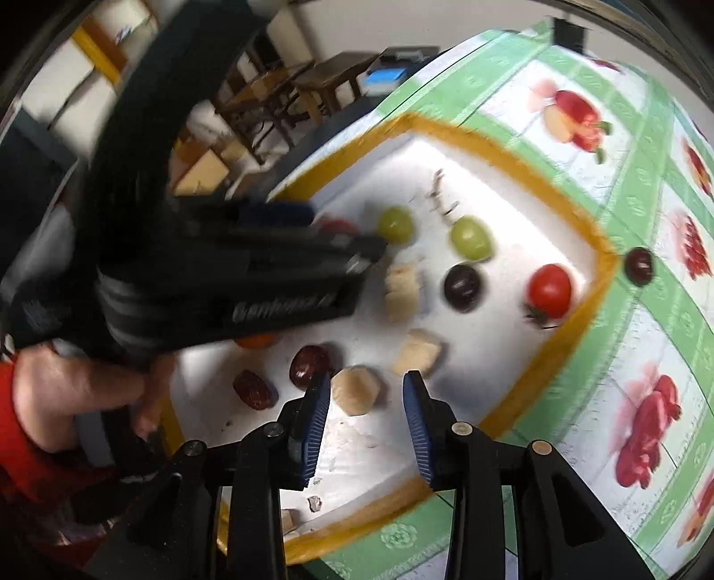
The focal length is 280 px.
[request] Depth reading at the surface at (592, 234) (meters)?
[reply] 0.113
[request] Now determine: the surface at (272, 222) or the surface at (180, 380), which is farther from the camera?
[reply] surface at (180, 380)
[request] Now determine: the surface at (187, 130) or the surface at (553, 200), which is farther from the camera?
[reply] surface at (187, 130)
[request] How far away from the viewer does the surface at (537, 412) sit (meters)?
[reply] 0.131
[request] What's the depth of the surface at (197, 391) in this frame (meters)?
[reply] 0.186
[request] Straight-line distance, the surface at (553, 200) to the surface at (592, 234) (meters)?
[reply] 0.031
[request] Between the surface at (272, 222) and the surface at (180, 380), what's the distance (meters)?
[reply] 0.155
